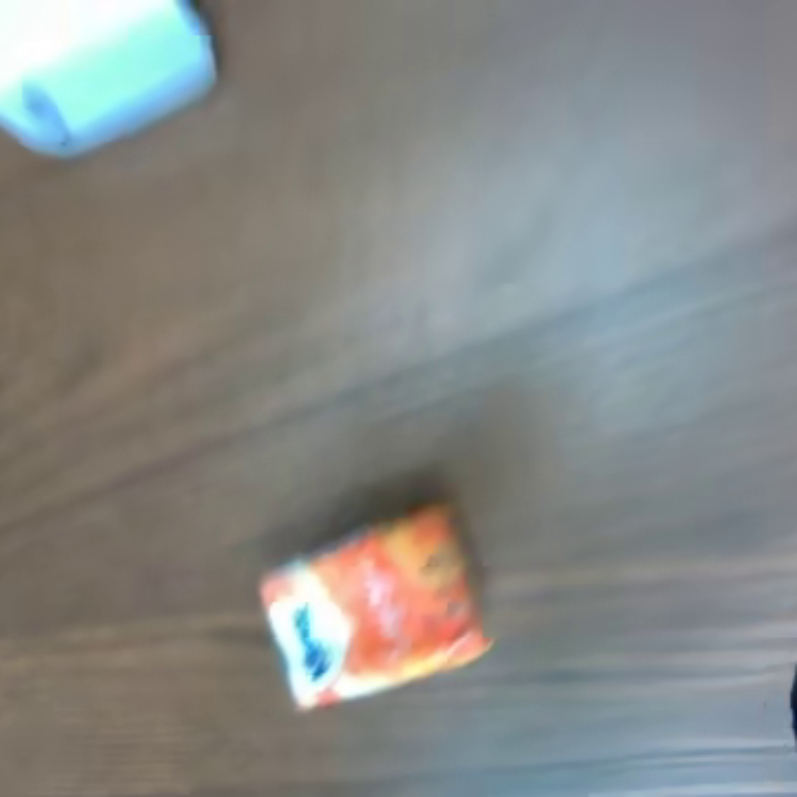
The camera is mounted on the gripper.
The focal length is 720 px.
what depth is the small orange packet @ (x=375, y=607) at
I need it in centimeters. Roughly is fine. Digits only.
26
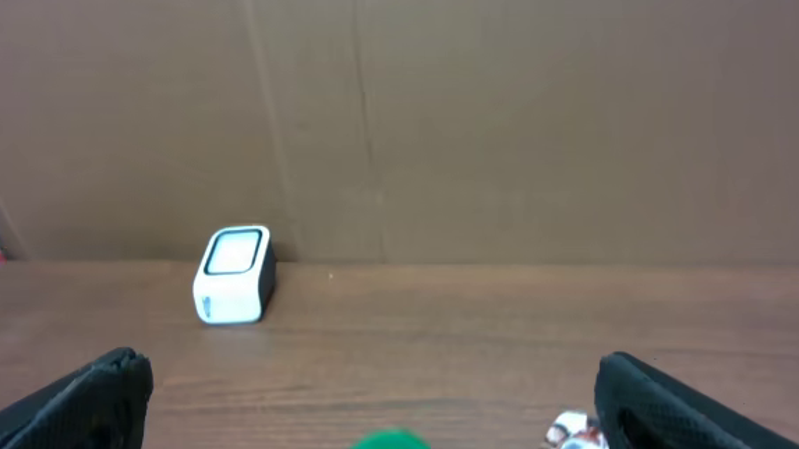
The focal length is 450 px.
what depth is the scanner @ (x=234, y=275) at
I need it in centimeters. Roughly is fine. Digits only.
60
